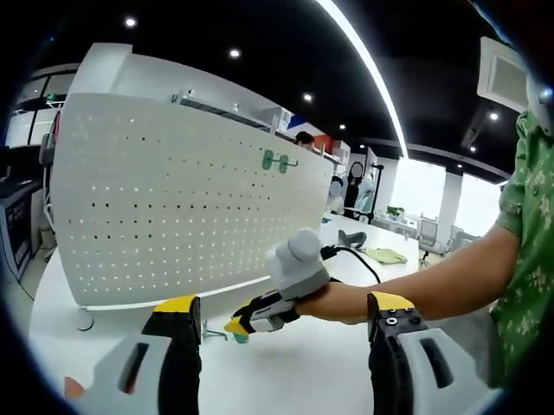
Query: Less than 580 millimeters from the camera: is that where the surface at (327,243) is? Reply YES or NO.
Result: NO.
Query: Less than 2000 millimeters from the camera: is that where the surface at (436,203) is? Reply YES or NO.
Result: NO.
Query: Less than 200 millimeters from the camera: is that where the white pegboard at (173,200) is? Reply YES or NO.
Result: NO.
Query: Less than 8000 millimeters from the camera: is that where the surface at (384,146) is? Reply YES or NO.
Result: YES.
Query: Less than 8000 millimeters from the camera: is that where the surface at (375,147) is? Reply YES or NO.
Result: YES.
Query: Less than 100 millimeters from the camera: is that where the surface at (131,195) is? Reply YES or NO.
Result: NO.
